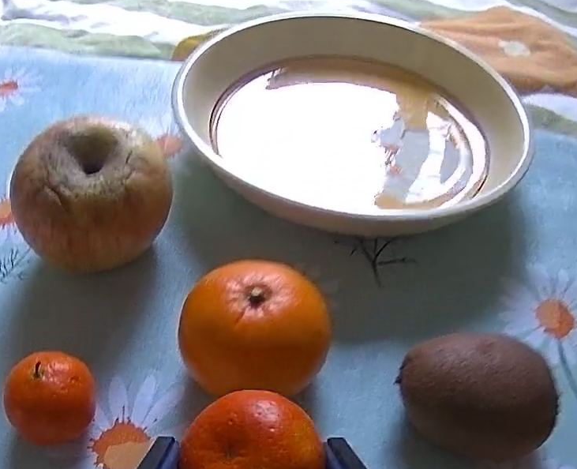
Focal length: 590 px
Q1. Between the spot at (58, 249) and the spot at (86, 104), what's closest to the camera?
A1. spot at (58, 249)

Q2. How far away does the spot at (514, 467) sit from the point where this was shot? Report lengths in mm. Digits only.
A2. 213

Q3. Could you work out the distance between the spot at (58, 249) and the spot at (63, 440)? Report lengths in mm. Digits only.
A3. 79

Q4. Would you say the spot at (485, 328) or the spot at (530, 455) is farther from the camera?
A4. spot at (485, 328)

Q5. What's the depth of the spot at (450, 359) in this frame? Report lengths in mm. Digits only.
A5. 211

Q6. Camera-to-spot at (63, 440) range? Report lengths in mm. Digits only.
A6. 200

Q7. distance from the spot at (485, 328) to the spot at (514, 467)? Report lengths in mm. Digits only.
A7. 67

